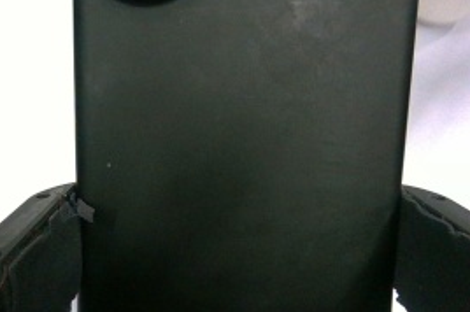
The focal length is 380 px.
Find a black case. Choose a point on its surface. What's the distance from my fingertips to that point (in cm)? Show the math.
Where the fingertips would meet: at (230, 218), depth ≈ 11.4 cm
Black case: at (242, 76), depth ≈ 8.7 cm
Ahead = object depth - fingertip depth = 8.7 - 11.4 = -2.7 cm
Right of the fingertips ≈ 0.1 cm
Down from the fingertips ≈ -3.4 cm
Total distance = √(ahead² + right² + down²) = √((-2.7)² + 0.1² + (-3.4)²) = 4.3 cm
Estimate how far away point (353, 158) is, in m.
0.088
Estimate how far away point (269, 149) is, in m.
0.088
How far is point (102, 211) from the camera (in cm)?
9.2
